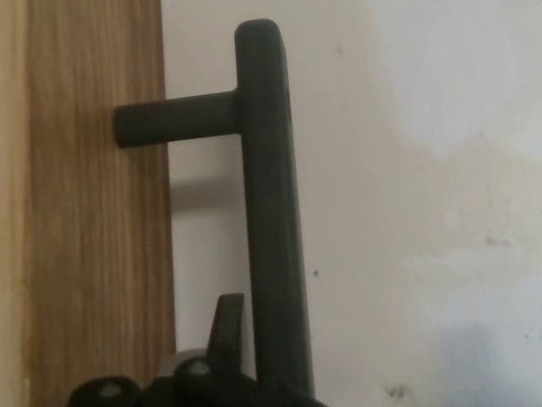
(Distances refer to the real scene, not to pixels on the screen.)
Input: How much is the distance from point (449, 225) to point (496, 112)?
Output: 0.049 m
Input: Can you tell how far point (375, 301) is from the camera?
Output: 0.259 m
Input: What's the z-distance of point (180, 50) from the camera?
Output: 0.286 m
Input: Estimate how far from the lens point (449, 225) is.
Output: 0.262 m
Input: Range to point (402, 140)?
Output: 0.271 m
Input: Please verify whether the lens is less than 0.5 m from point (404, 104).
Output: yes
